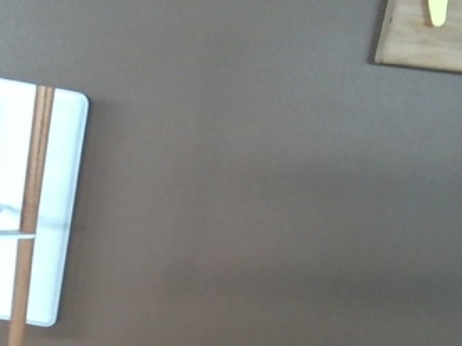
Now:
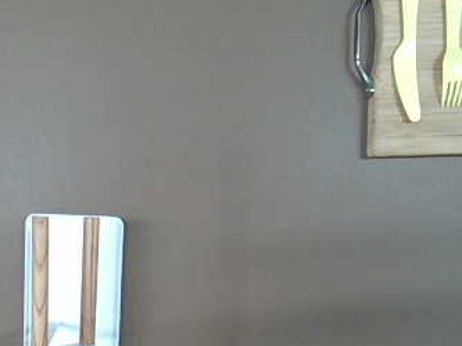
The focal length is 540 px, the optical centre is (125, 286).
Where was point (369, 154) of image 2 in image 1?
[377, 60]
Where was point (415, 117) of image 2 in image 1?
[438, 20]
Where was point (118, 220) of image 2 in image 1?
[83, 97]
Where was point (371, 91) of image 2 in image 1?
out of view
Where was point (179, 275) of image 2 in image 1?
[143, 170]
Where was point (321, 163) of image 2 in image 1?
[321, 62]
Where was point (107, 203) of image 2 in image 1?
[72, 75]
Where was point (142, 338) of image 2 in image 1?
[94, 234]
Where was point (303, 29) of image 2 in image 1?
out of view
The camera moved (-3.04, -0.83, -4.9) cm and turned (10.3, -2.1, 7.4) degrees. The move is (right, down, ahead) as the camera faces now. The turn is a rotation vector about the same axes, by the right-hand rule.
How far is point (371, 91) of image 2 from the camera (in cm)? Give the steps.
Match in image 1: out of view, so can't triangulate
Depth by eye ~ 55.0 cm
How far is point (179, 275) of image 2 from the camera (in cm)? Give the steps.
Match in image 1: (143, 170)
Lens distortion: small
With the camera's turn undone = (143, 170) rotated by (-10.3, 2.1, -7.4) degrees = (154, 266)
Disparity in x = 154 - 179 = -25 px
Pixels from centre = 154 - 125 = 29 px
Depth = (focal length * move right - pixels from centre * move ahead) / disparity = (540 * (-3.04) - 29 * (-4.9)) / (-25) = (-1641.6 - (-142.1)) / (-25) = -1499.5 / (-25) = 60.0 cm
